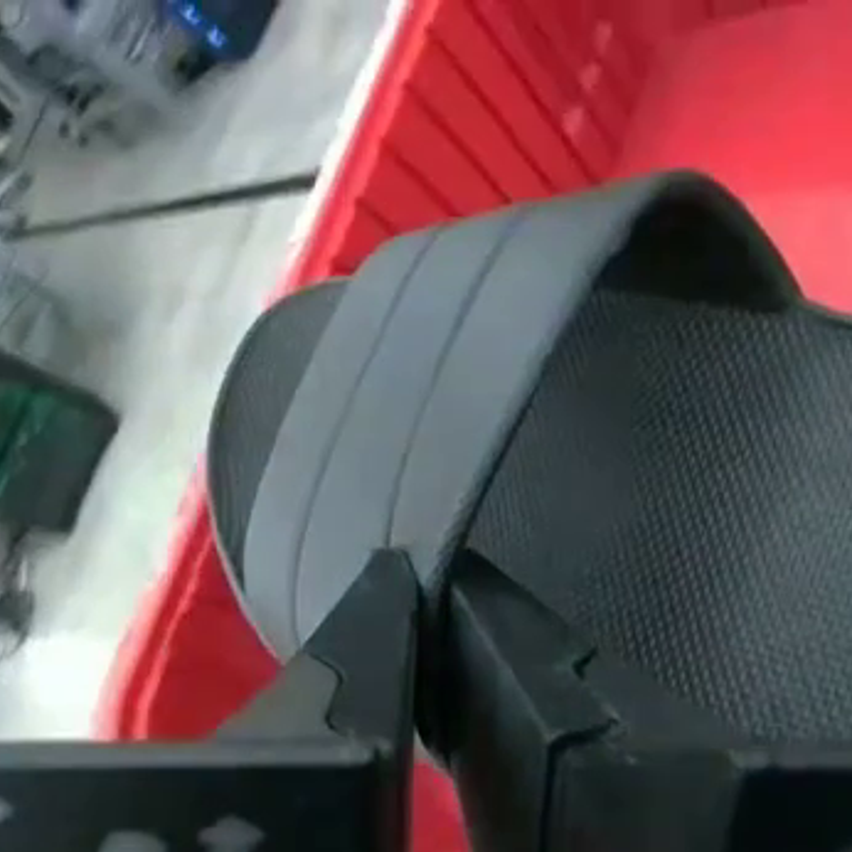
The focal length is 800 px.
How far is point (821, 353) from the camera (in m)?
0.132
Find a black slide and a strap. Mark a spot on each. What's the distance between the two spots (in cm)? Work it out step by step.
Black slide: pixel (806, 496), depth ~ 12.9 cm
Strap: pixel (466, 294), depth ~ 11.8 cm
Offset across the image ~ 6.4 cm
Depth offset = 12.9 - 11.8 = 1.1 cm
Total distance = sqrt(offset across the image**2 + depth offset**2) = sqrt(6.4**2 + 1.1**2) = 6.5 cm
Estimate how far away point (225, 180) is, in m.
2.632
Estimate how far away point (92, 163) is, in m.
3.604
